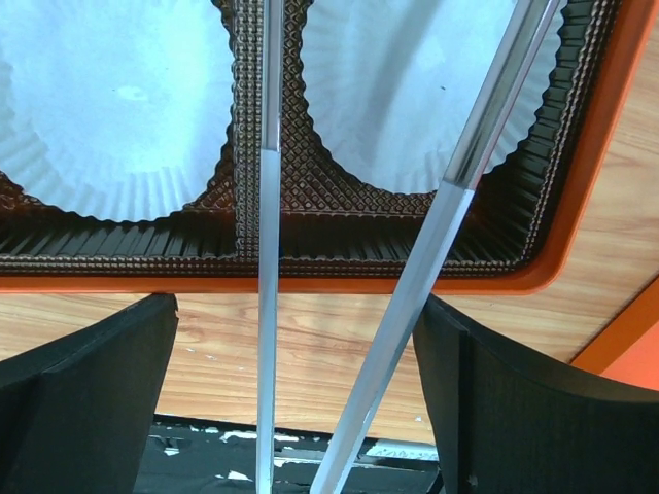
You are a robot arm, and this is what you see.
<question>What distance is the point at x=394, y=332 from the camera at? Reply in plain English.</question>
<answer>Around 13 cm.</answer>
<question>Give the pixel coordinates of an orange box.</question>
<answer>x=594, y=135</answer>
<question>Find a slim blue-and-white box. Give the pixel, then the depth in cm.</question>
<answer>The camera can't see the slim blue-and-white box from here.</answer>
